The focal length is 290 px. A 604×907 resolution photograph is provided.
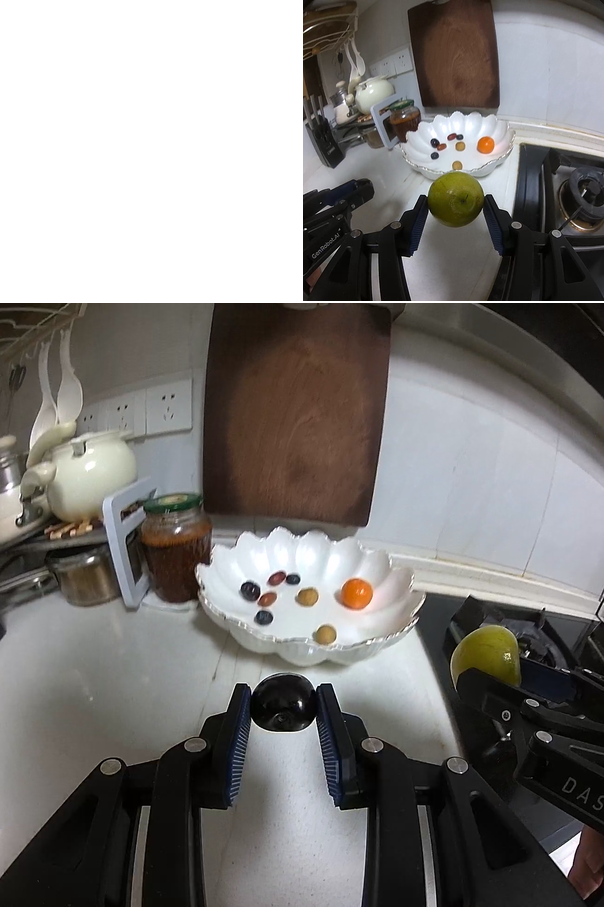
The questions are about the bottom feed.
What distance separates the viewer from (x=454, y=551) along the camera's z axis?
496 millimetres

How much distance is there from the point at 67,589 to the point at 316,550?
1.370ft

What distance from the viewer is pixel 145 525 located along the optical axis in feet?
1.077

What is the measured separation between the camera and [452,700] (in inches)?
10.95

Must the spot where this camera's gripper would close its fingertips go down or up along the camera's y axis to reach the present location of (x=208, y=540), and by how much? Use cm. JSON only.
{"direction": "up", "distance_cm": 13.1}

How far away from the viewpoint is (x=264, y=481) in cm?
40.9

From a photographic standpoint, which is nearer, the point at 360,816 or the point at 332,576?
the point at 360,816

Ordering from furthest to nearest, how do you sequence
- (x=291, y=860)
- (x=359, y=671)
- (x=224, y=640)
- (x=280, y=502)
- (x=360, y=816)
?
(x=280, y=502), (x=224, y=640), (x=359, y=671), (x=360, y=816), (x=291, y=860)

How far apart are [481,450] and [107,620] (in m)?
0.671

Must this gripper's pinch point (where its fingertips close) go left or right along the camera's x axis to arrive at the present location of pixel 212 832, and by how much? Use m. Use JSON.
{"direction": "left", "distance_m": 0.055}

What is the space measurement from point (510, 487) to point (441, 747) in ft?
1.598

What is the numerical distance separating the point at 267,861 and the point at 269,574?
1.250ft

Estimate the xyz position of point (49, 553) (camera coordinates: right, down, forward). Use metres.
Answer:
(-0.386, -0.086, 0.306)

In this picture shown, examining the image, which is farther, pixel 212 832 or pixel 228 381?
pixel 228 381

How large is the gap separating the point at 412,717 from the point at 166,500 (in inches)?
15.59

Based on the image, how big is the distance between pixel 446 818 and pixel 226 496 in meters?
0.462

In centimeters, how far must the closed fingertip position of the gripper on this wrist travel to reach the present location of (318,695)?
2.2

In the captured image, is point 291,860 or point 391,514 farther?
point 391,514

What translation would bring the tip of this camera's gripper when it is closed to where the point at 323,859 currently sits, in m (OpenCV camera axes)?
(0.029, 0.143, 0.017)

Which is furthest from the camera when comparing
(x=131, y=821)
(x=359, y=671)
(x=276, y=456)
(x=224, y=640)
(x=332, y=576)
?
(x=332, y=576)

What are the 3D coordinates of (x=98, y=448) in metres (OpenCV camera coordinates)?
(-0.275, -0.224, 0.275)

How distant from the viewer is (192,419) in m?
0.369

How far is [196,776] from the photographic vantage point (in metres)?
0.062

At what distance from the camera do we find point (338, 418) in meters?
0.350

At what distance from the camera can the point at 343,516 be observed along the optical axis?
435 millimetres

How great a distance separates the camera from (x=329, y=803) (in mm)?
187

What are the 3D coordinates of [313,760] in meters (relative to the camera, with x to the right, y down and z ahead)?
(0.011, 0.133, 0.219)
